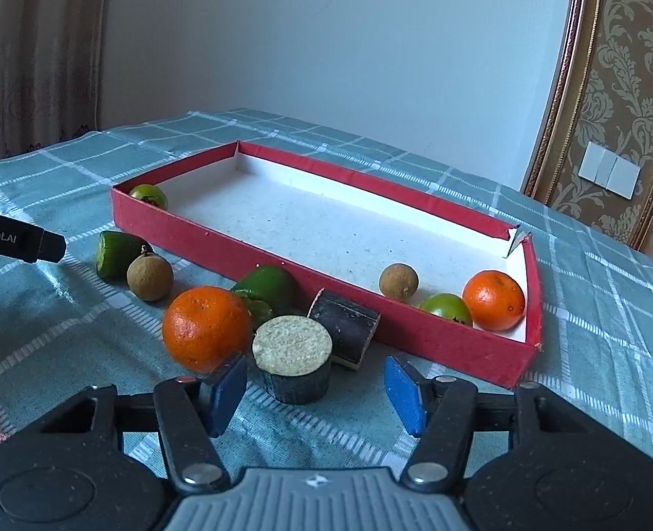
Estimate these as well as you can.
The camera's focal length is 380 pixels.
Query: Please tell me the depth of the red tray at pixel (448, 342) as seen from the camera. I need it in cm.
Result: 20.5 centimetres.
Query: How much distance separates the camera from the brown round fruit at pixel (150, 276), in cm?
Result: 20.6 centimetres.
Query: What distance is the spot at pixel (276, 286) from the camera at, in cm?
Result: 20.7 centimetres.
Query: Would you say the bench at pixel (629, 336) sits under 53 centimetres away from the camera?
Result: Yes.
